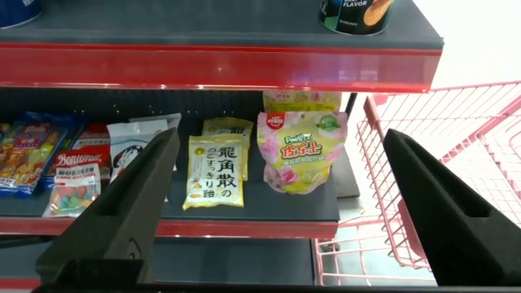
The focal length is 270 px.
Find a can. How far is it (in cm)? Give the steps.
Location: (357, 12)
Endpoints: (319, 17), (387, 17)
Apparent span = 387 − 319 = 68 px
Real span ≈ 6.1 cm
Distance from the camera = focal length × real span / apparent span = 270 × 6.1 / 68 = 24.2 cm
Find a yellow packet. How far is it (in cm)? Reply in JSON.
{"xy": [213, 172], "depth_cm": 61.7}
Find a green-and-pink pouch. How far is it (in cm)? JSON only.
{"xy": [303, 150], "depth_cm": 52.9}
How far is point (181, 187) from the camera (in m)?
0.616
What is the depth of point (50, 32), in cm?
24.3
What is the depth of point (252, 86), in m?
0.255
